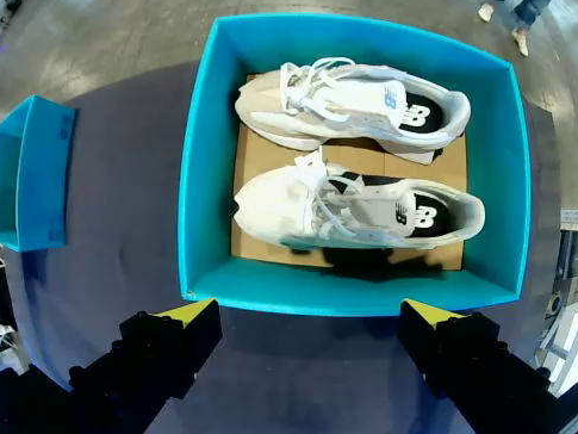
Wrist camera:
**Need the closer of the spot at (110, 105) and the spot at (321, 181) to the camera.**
the spot at (321, 181)

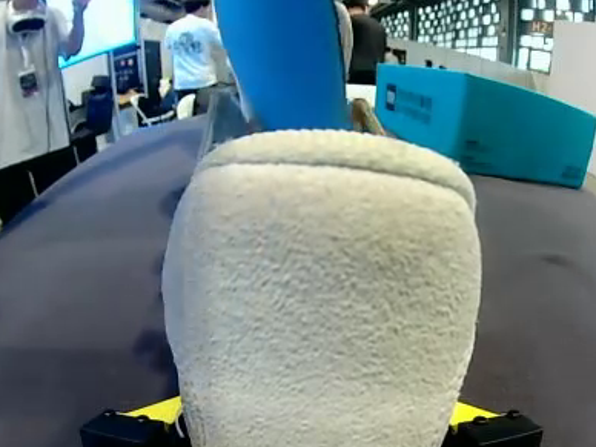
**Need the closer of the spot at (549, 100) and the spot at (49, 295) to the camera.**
the spot at (49, 295)

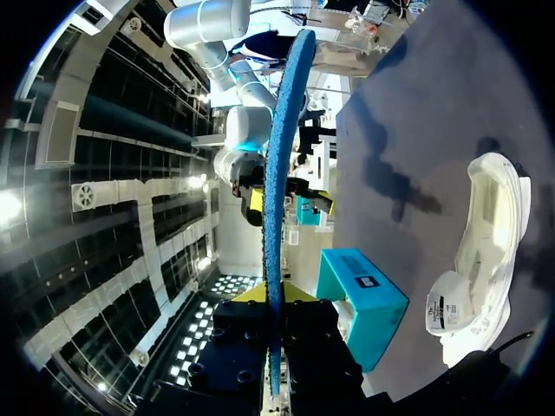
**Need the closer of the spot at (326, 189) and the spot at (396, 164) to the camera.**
the spot at (396, 164)

